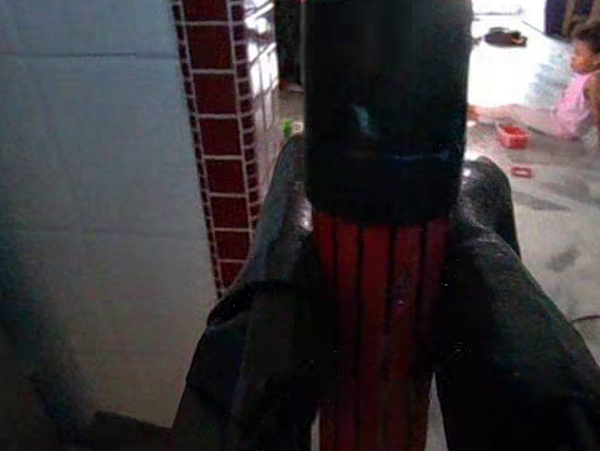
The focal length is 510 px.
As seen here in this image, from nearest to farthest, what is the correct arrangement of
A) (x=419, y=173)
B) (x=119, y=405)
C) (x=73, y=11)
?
(x=419, y=173), (x=73, y=11), (x=119, y=405)

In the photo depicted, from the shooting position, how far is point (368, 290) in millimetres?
69

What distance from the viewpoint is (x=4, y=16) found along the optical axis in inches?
22.37

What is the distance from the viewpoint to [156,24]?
0.538 m

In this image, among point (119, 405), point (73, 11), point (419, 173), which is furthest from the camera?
point (119, 405)

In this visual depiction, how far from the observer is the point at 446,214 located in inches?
2.59

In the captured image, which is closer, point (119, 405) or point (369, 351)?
point (369, 351)

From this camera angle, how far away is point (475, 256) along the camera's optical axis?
7.0 cm

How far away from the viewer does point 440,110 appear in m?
0.059

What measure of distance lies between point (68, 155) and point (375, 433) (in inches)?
25.77

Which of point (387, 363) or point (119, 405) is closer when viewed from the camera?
point (387, 363)

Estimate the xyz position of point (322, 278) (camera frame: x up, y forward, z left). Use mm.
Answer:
(-7, 72, -3)

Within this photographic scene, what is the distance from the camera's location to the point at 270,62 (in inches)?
26.02

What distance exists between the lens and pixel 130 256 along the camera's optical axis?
725 mm

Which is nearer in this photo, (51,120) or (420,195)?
(420,195)

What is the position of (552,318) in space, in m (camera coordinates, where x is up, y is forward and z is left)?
(-0.012, 0.061, -0.031)

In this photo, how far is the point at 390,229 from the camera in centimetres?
6.4

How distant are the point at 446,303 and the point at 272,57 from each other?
643 millimetres

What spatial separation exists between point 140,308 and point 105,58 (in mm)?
372

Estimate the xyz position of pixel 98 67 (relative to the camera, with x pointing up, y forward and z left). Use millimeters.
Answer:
(180, 580, 228)

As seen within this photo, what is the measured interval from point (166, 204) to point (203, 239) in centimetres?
6.6

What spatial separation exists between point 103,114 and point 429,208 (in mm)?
617

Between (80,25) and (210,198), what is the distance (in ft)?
0.786
